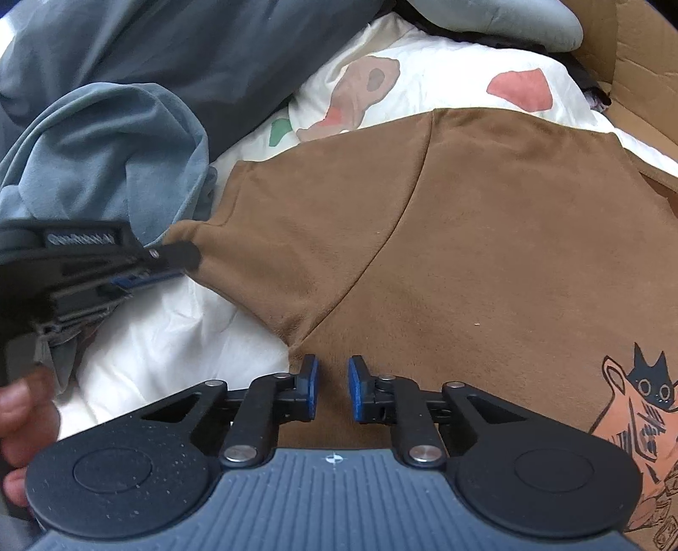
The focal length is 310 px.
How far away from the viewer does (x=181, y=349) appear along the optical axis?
0.216 meters

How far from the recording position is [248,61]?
0.970 ft

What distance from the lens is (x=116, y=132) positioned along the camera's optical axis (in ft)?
0.749

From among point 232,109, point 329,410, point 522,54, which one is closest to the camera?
point 329,410

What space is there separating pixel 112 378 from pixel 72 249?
0.635 ft

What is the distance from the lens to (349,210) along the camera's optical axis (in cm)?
22.0

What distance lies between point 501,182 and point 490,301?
0.096 meters

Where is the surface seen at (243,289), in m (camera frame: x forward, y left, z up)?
(0.187, 0.055, -0.002)

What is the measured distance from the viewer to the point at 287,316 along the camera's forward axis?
7.10 inches

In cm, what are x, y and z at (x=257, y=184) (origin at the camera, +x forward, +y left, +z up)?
(27.5, 7.2, 9.4)

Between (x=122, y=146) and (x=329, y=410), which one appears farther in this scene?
(x=122, y=146)

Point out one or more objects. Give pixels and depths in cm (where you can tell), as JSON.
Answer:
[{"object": "brown shirt", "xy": [466, 254], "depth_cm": 17.8}, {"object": "white printed bedding", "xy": [424, 72], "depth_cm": 26.0}, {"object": "cardboard box", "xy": [627, 55]}]

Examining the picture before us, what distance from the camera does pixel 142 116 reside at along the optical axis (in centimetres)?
23.1

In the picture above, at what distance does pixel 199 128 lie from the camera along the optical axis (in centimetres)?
27.1

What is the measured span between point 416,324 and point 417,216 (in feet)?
0.242

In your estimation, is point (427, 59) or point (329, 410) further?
point (427, 59)

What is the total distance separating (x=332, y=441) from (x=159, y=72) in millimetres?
394

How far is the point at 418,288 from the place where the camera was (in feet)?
0.580
